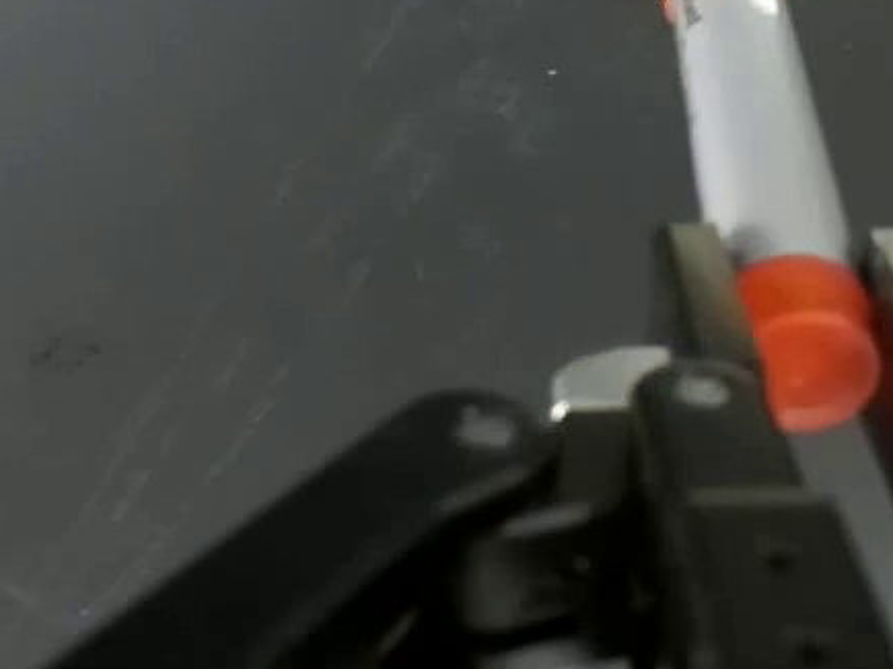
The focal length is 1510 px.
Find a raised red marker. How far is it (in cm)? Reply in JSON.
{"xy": [766, 128], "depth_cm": 19.0}
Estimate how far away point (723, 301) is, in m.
0.148
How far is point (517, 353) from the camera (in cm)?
47.8
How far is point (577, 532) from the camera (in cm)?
12.0
